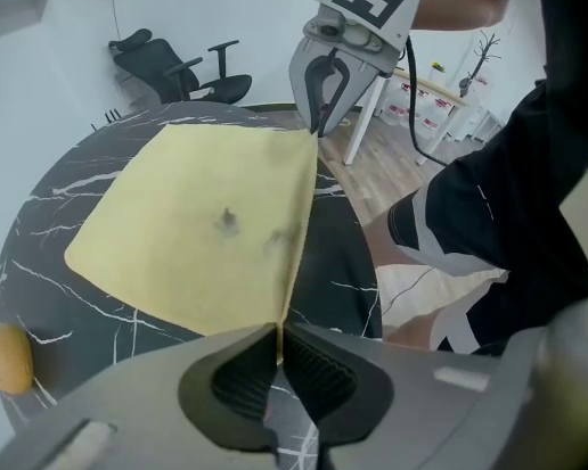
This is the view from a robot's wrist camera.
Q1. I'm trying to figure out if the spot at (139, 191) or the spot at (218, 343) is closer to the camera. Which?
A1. The spot at (218, 343).

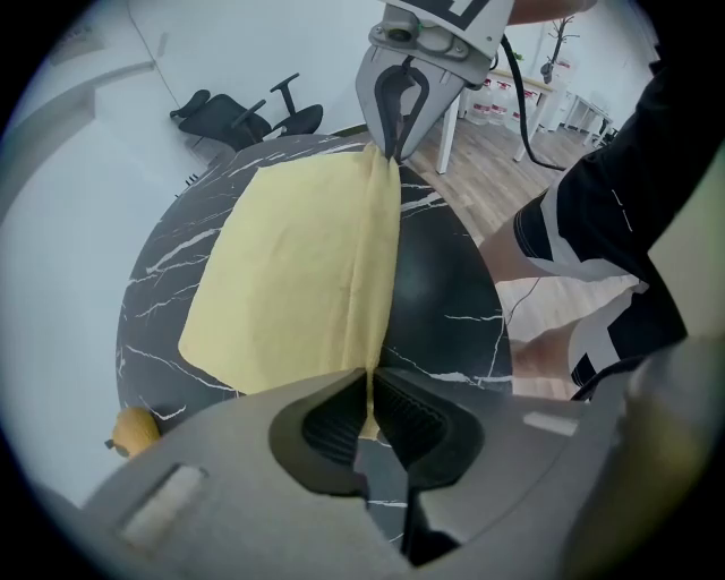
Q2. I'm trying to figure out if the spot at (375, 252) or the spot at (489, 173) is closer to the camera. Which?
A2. The spot at (375, 252).

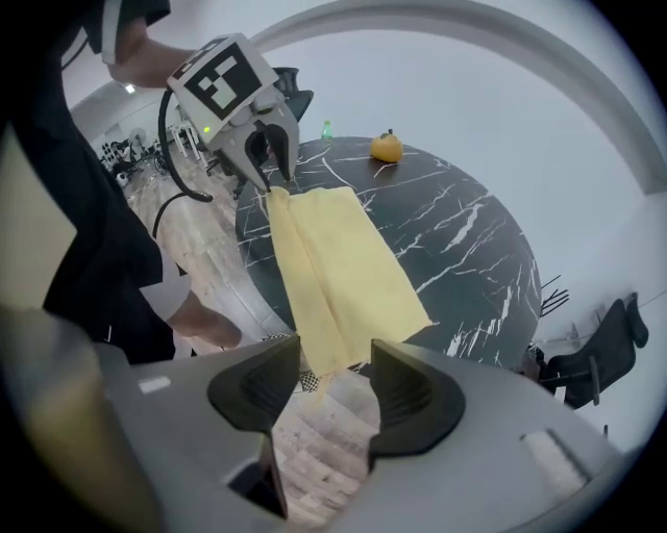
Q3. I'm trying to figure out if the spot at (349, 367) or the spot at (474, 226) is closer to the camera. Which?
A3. The spot at (349, 367).

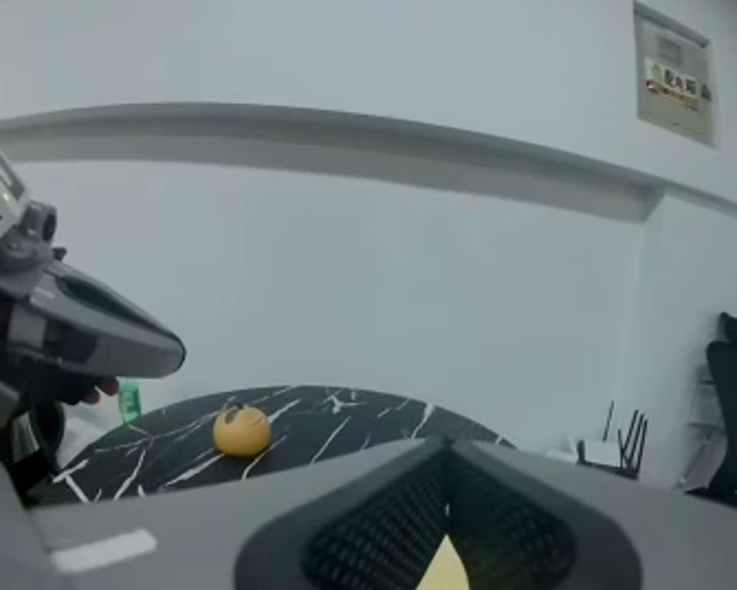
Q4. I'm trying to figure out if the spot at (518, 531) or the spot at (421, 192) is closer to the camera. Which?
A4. The spot at (518, 531).

